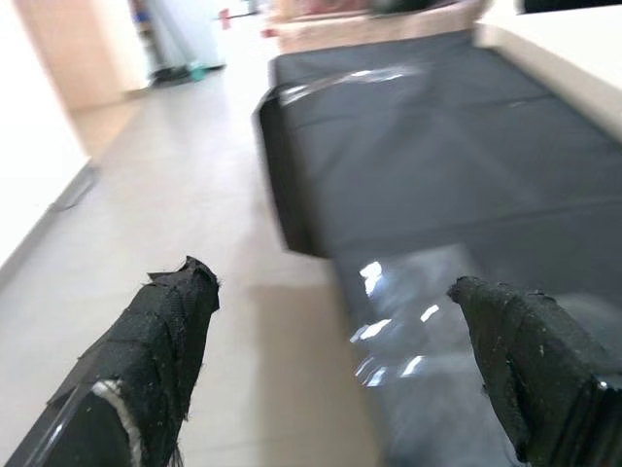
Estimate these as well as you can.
the spot at pixel [334, 122] z distance from camera: 42.8 centimetres
the spot at pixel [358, 229] depth estimate: 27.7 centimetres
the spot at pixel [495, 306] distance to camera: 8.5 centimetres
depth order the spot at pixel [350, 172] vs the spot at pixel [278, 59] - farther: the spot at pixel [278, 59]
deeper of the spot at pixel [315, 19] and the spot at pixel [411, 403]: the spot at pixel [315, 19]
3D dist the spot at pixel [350, 172] to the spot at pixel [334, 122]: 11.2 centimetres
